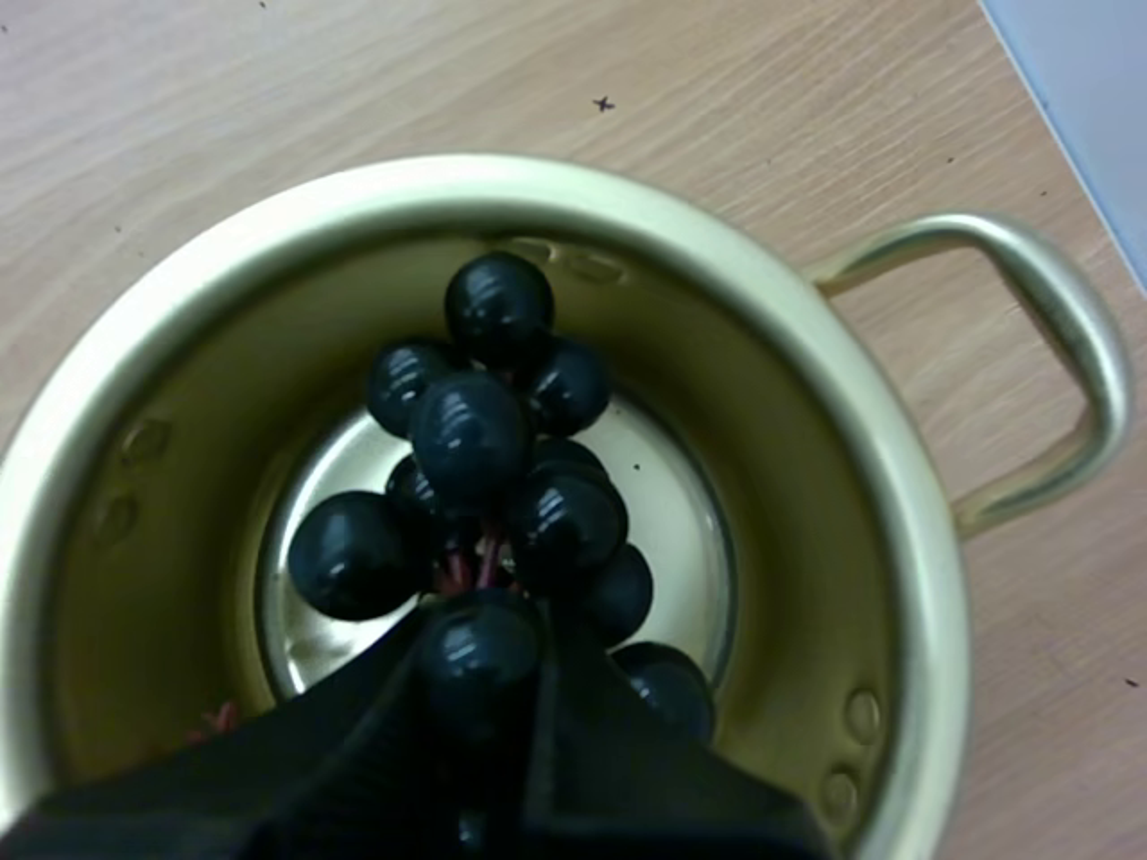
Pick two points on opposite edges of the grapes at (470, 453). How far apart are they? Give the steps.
Actual span ≈ 2.0 cm
Endpoints: (470, 375), (470, 506)
Span in the image = 506 − 375 = 131 px
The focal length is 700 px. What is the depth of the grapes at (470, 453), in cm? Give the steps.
Depth = focal length × actual span / span in the image = 700 × 2.0 / 131 = 10.7 cm
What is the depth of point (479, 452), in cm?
10.3
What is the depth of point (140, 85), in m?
0.184
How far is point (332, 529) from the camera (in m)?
0.108
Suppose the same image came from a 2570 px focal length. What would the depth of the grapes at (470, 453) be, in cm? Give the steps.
Depth = focal length × actual span / span in the image = 2570 × 2.0 / 131 = 39.2 cm
